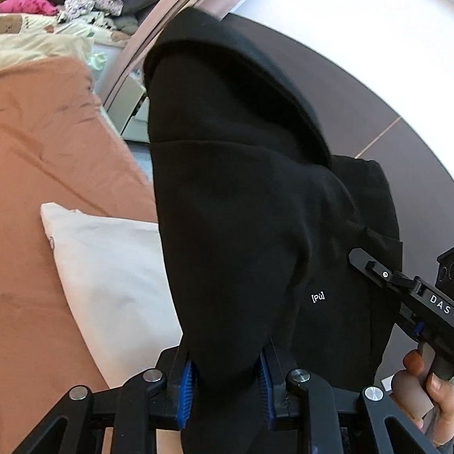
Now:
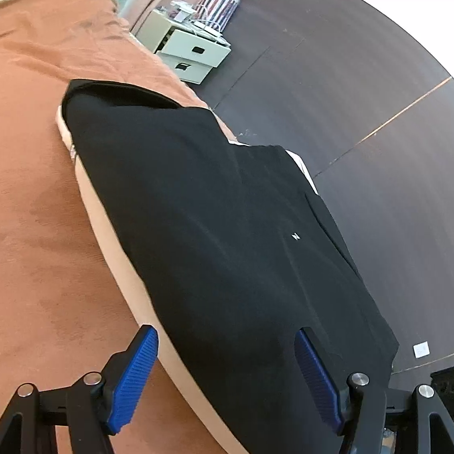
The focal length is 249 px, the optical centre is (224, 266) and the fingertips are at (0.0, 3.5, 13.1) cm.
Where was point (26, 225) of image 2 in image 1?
[28, 292]
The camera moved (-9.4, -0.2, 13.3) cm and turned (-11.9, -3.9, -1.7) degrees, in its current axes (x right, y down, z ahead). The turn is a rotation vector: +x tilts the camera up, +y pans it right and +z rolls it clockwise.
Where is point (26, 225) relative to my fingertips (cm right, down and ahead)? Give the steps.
Same point in image 1: (28, 292)
Lens distortion: too large to triangulate
Depth by eye ≈ 13.7 cm
Right of the camera ≈ -14.5 cm
Down from the camera ≈ -3.0 cm
From the fingertips = (right, down, depth) - fingertips = (-14.5, -3.0, 13.7) - (0.0, 3.5, 13.1) = (-14.5, -6.5, 0.6) cm
Between the fingers? no
